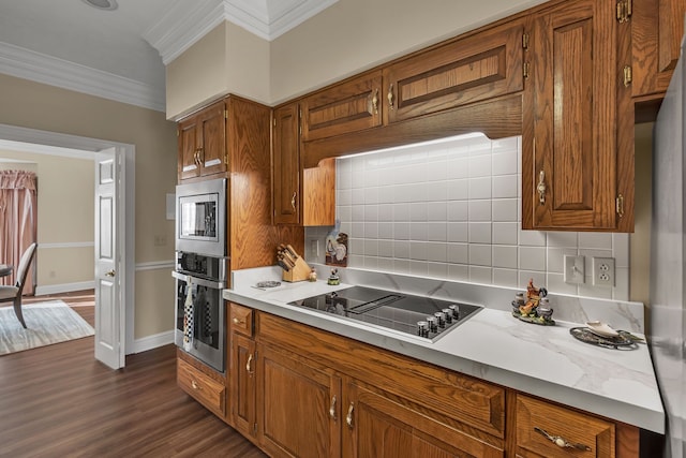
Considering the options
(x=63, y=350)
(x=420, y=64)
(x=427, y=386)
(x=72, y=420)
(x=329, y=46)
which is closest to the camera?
(x=427, y=386)

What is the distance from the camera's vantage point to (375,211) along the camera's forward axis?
2.12m

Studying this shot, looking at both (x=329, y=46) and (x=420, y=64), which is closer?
(x=420, y=64)

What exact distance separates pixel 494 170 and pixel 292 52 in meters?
1.41

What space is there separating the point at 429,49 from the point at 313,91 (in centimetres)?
75

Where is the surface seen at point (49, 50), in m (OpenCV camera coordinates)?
(-2.35, -1.42, 2.62)

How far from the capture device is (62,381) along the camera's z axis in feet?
9.04

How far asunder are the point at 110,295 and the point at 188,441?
5.81 ft

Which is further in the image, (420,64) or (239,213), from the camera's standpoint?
(239,213)

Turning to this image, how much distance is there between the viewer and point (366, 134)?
1736mm

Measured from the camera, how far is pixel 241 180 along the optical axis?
6.95ft

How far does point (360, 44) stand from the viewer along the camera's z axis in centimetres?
168

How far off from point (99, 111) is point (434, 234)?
10.7 ft

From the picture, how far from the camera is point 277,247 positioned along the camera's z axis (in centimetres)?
235

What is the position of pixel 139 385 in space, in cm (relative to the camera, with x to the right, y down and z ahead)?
(-167, 129, 270)

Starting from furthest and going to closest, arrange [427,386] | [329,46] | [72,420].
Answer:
[72,420], [329,46], [427,386]

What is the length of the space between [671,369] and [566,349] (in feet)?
1.28

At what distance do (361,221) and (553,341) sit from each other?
128cm

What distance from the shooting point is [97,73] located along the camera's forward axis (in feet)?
9.76

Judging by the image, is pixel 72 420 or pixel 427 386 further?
pixel 72 420

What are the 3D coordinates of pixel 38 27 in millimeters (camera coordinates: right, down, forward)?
(-2162, -1428, 2320)

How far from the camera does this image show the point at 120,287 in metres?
3.04

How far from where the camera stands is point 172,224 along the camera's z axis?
3.61 meters
